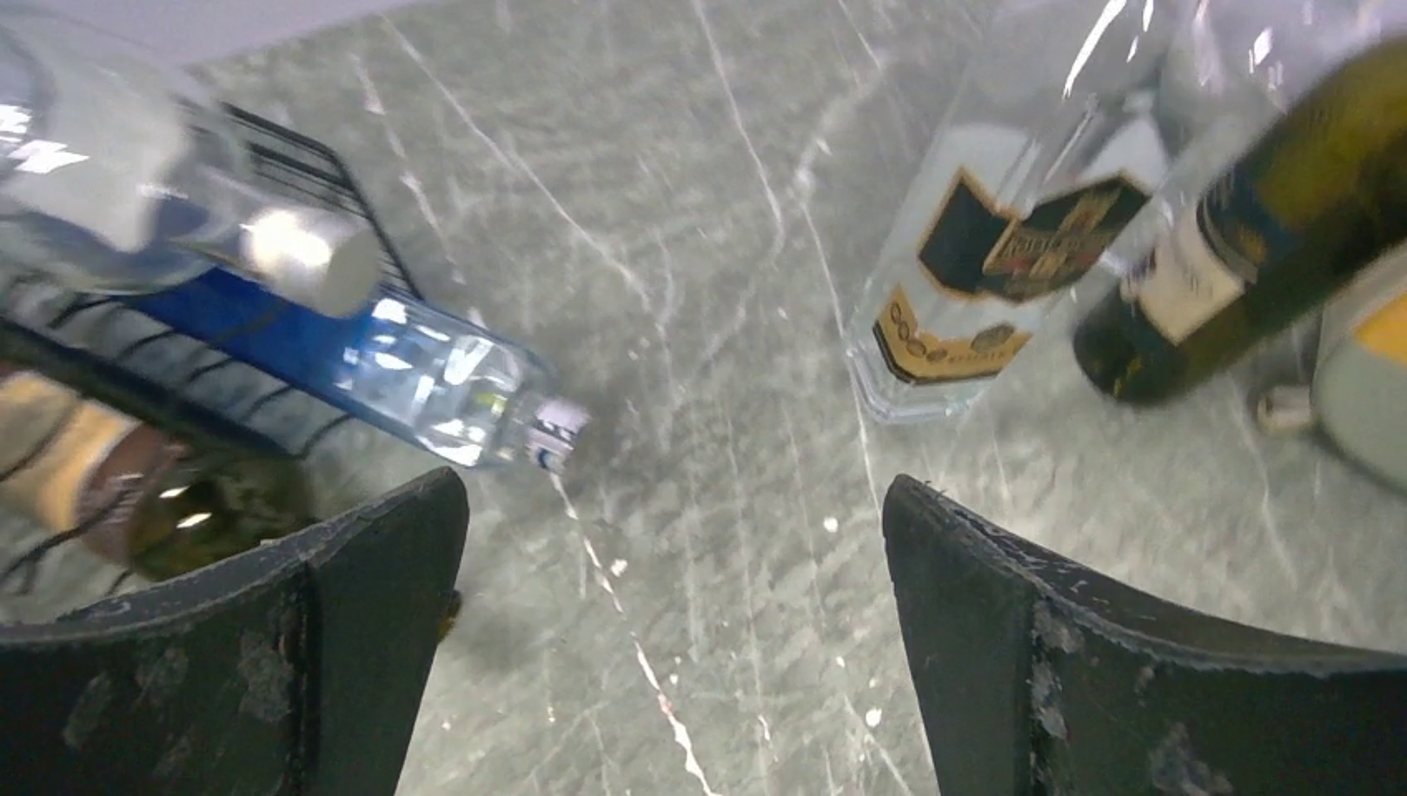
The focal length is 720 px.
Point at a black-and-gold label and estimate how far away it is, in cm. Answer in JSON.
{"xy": [929, 360], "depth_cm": 32.5}
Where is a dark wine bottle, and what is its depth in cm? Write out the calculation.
Position in the image: (1296, 219)
Endpoints: (1219, 179), (1329, 296)
Size in the image = √((1329 - 1219)² + (296 - 179)²) = 161 px
Physical size ≈ 6.8 cm
Distance = focal length · physical size / size in the image = 720 · 6.8 / 161 = 30.4 cm
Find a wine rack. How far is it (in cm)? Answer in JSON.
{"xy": [55, 315], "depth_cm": 39.9}
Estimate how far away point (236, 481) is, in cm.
30.1
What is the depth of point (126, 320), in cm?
39.8
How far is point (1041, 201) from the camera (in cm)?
24.5
